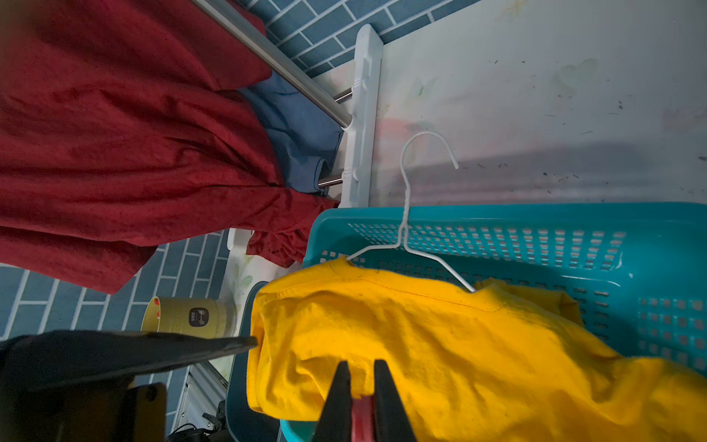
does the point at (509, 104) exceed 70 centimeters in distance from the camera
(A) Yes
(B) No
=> (B) No
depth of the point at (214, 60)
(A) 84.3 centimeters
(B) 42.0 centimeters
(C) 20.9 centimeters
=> (B) 42.0 centimeters
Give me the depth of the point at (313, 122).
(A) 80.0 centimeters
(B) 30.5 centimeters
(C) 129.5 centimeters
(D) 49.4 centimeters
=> (D) 49.4 centimeters
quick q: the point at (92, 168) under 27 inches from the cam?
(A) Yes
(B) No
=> (A) Yes
